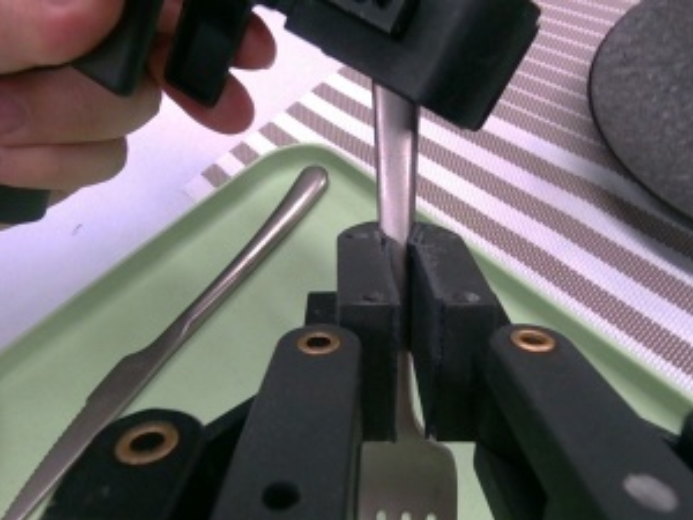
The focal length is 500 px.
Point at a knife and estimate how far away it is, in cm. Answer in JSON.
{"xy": [183, 336], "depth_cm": 23.5}
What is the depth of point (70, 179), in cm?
15.4
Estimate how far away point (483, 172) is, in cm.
25.7
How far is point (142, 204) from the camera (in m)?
0.305
